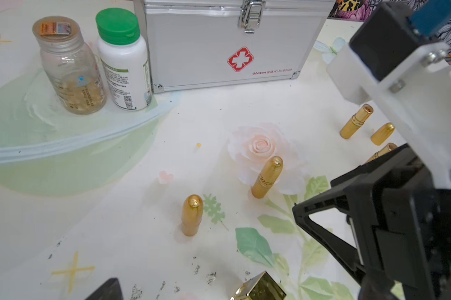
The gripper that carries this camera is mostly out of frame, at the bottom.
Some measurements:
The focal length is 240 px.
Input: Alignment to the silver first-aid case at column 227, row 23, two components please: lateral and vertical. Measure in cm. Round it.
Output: 2 cm to the left and 9 cm up
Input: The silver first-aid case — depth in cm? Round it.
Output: 30 cm
